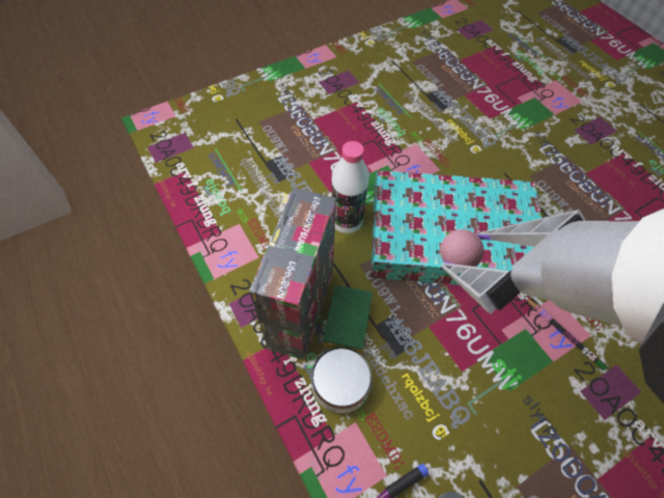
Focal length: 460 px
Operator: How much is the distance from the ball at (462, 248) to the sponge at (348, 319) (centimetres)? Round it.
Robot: roughly 27cm
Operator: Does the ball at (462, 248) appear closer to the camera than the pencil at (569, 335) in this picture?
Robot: yes
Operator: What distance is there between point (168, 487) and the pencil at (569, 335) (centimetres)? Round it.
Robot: Looks like 119cm.
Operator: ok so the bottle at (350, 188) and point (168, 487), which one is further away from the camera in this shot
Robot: That would be point (168, 487).
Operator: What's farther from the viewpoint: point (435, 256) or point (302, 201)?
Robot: Point (435, 256), it's more distant.
